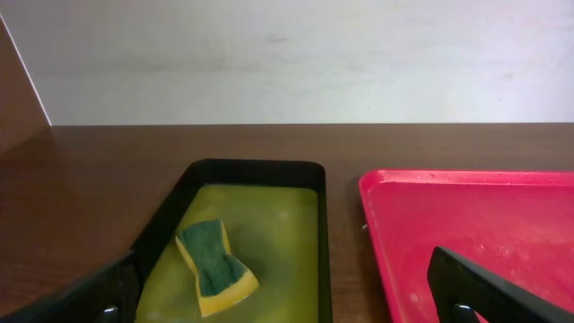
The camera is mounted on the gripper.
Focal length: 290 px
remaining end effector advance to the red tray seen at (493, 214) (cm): 22.6
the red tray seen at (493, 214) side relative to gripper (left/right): right
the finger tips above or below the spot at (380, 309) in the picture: above
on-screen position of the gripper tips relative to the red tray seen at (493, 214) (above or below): below
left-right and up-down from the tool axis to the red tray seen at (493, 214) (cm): 25.8 right, 14.6 down
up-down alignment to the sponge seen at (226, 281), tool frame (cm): 13.7 down
